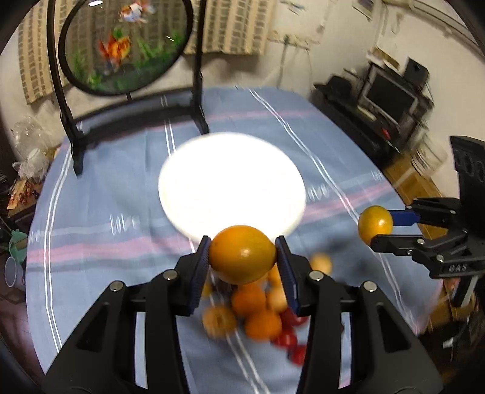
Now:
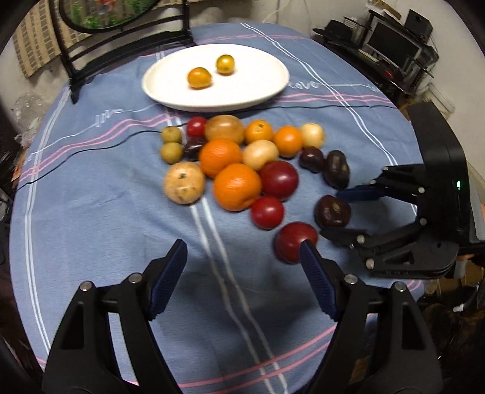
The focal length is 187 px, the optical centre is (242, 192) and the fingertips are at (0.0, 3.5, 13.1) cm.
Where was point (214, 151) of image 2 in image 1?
[244, 300]
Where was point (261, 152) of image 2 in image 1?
[282, 298]
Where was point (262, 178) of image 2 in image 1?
[282, 320]
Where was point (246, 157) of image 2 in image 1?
[270, 301]
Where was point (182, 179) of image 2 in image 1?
[220, 323]
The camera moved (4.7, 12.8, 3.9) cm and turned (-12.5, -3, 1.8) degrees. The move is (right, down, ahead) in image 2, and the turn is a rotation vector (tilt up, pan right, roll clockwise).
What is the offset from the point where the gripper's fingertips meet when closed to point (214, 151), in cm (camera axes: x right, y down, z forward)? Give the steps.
In image 1: (244, 300)
Lens distortion: too large to triangulate
Depth by eye ≈ 18.2 cm
Right of the camera = (x − centre x) × depth / focal length = (214 − 242) × 18.2 / 187 = -2.7 cm
Down from the camera = (y − centre y) × depth / focal length = (151 − 192) × 18.2 / 187 = -4.0 cm
From the fingertips = (right, down, depth) − fingertips = (-2.7, -4.0, 18.2) − (0.0, 3.5, 13.1) = (-2.7, -7.5, 5.1) cm
Between the fingers? no
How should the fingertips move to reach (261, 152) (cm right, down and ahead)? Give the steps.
In image 1: (282, 298)
Lens distortion: too large to triangulate
Depth by eye ≈ 19.1 cm
Right of the camera = (x − centre x) × depth / focal length = (261 − 242) × 19.1 / 187 = 1.9 cm
Down from the camera = (y − centre y) × depth / focal length = (152 − 192) × 19.1 / 187 = -4.1 cm
From the fingertips = (right, down, depth) − fingertips = (1.9, -4.1, 19.1) − (0.0, 3.5, 13.1) = (1.9, -7.6, 6.0) cm
Between the fingers? no
